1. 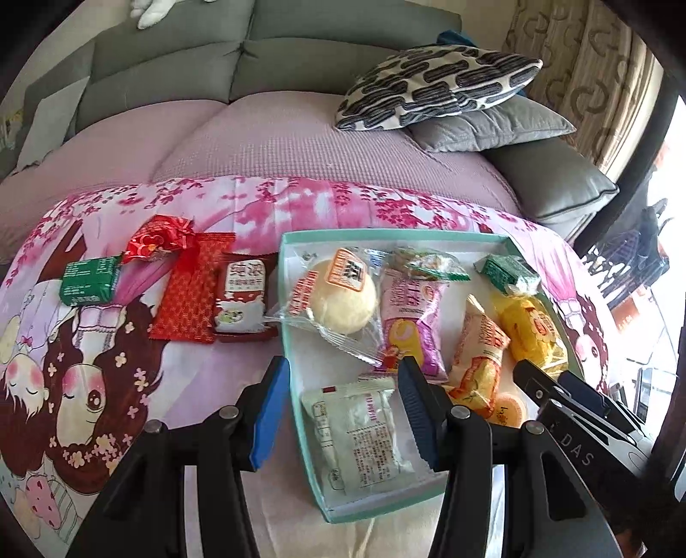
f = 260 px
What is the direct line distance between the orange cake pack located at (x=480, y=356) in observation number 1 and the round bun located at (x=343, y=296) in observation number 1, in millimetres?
Straight line: 108 millimeters.
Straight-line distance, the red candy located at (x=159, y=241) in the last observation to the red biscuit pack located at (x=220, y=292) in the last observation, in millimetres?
Approximately 90 millimeters.
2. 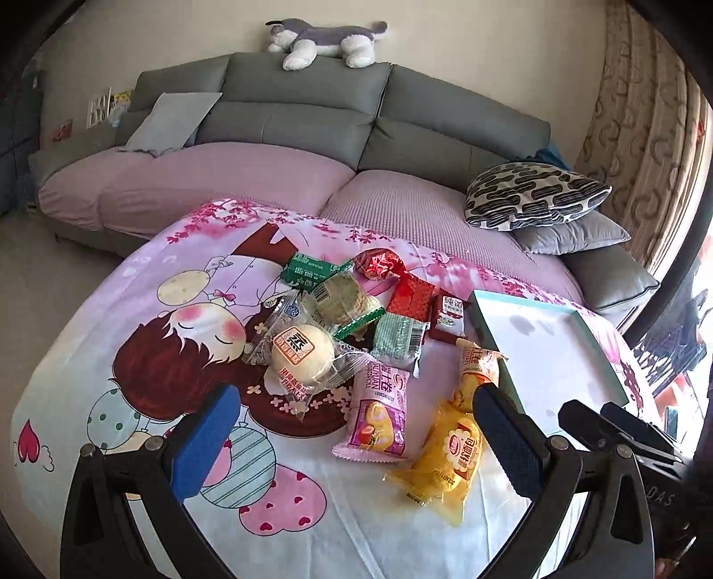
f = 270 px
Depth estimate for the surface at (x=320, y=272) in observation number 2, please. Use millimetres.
321 millimeters, roughly.
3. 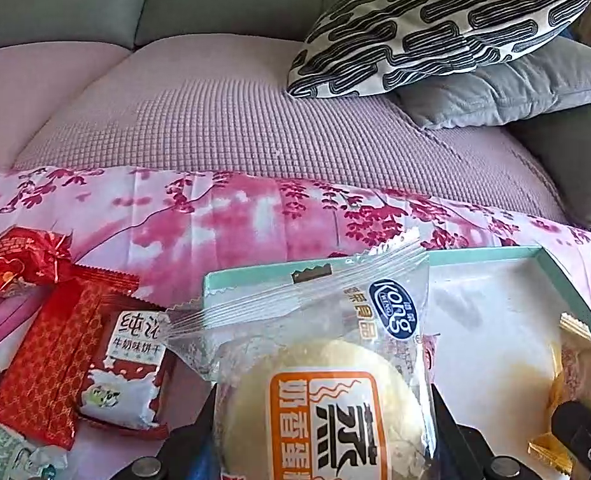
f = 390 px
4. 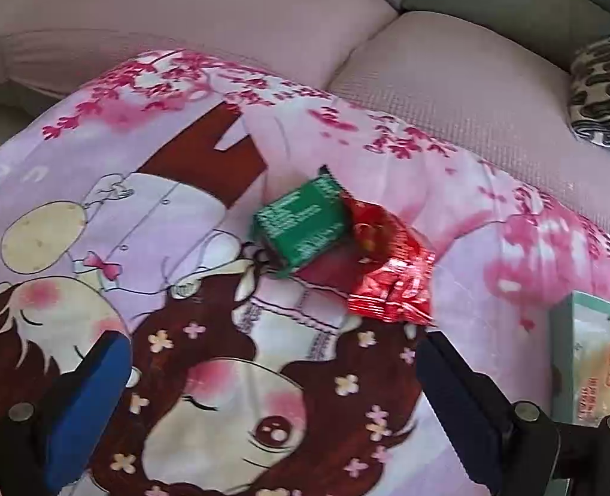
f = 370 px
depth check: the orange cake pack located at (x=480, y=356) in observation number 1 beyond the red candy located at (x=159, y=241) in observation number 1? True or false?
False.
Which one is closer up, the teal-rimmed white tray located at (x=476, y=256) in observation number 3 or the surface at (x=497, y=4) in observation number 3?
The teal-rimmed white tray located at (x=476, y=256) in observation number 3, by the look of it.
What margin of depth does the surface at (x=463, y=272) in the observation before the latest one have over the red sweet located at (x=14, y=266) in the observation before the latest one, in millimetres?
Something like 88 millimeters.
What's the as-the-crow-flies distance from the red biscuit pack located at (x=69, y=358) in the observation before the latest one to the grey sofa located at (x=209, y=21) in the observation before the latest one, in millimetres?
Roughly 769 millimeters in a straight line.
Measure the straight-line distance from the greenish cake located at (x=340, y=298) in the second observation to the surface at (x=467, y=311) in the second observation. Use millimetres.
Close to 200 millimeters.
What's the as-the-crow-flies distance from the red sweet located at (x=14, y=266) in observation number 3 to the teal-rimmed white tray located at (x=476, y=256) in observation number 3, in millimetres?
That's roughly 318 millimeters.
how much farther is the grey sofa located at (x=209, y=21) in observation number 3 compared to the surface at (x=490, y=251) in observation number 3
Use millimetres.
455 millimeters.
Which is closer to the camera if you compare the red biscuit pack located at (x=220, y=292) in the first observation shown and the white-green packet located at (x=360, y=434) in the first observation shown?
Looks like the white-green packet.
